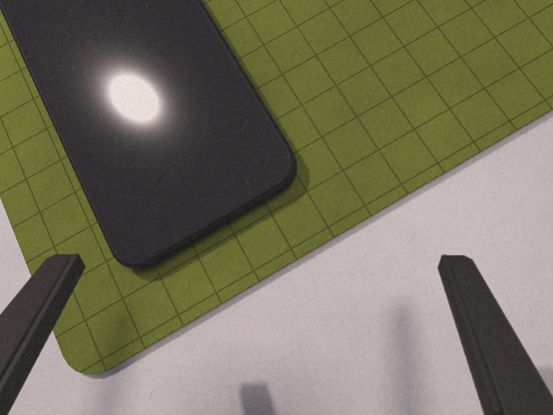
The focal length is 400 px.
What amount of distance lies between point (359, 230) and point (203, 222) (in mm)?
55

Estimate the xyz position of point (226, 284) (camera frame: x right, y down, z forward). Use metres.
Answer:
(-0.017, 0.027, 0.144)

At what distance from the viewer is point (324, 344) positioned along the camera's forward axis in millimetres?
137

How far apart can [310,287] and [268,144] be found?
53 mm

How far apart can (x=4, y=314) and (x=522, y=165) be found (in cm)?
15.7

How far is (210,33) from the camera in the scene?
157mm

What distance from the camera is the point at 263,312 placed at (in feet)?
0.468

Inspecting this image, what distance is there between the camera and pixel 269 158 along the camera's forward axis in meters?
0.143

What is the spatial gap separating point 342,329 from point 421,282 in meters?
0.032

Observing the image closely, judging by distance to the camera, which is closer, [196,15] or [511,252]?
[511,252]

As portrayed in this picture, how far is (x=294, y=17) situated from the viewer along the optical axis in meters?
0.162

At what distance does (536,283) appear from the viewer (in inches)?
5.12

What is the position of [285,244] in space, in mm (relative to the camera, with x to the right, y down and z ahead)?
(3, 13, 144)

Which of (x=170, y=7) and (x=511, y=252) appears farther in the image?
(x=170, y=7)

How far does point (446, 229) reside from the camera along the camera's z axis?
13.8cm

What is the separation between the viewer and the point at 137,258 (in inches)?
5.62
